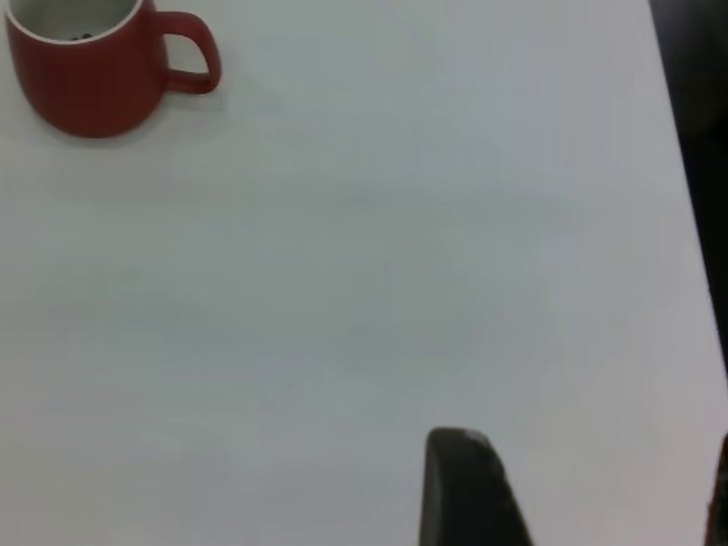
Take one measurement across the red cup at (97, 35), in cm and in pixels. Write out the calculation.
Physical span ≈ 9.5 cm
Edge pixels: (16, 74), (157, 7)
Apparent span = √((157 - 16)² + (74 - 7)²) = 156 px
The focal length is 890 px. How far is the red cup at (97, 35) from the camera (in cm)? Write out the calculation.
Distance = focal length × physical span / apparent span = 890 × 9.5 / 156 = 54.2 cm
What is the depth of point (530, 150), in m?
0.56
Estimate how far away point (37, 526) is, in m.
0.45
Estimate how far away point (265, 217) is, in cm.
54.1
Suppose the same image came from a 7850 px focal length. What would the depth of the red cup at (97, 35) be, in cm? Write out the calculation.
Distance = focal length × physical span / apparent span = 7850 × 9.5 / 156 = 478.0 cm
